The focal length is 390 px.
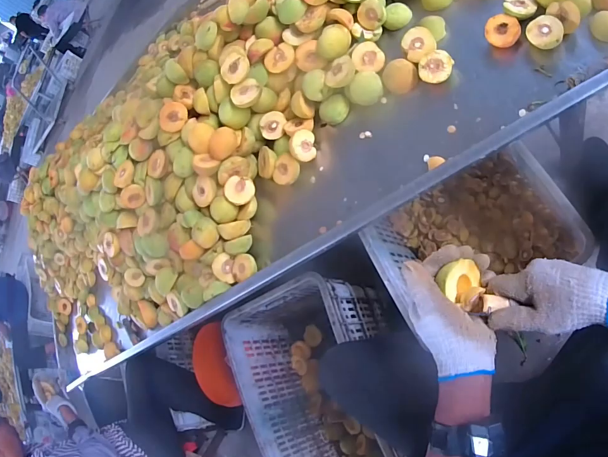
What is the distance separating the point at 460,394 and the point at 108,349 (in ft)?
3.886

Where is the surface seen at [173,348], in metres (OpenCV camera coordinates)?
(-0.486, 0.417, 1.285)

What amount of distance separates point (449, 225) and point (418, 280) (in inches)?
21.25

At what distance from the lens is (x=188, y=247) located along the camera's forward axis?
2.682ft

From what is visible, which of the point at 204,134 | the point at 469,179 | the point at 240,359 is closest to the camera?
the point at 204,134

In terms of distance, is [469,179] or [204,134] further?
[469,179]

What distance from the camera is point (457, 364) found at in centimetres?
36.1

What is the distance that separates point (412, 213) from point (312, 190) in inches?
12.75

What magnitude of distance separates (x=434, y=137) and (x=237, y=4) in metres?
0.494

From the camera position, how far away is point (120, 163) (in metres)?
0.875

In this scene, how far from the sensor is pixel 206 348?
1183 mm

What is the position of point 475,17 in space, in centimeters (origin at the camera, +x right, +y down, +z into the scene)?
(29.4, -39.0, 59.1)

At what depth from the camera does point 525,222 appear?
72.7 cm

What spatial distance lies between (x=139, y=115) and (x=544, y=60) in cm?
82.1

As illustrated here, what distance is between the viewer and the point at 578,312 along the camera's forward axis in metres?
0.318

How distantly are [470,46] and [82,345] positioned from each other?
161.4 cm

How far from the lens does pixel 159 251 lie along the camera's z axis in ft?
2.758

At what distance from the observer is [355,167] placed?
68.6 centimetres

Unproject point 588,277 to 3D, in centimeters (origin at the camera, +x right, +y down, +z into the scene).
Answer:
(28.8, 5.9, 32.4)

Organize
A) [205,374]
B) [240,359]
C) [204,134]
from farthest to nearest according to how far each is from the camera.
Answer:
[205,374] → [240,359] → [204,134]

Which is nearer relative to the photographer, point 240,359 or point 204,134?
point 204,134

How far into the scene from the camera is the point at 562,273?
34.3 centimetres
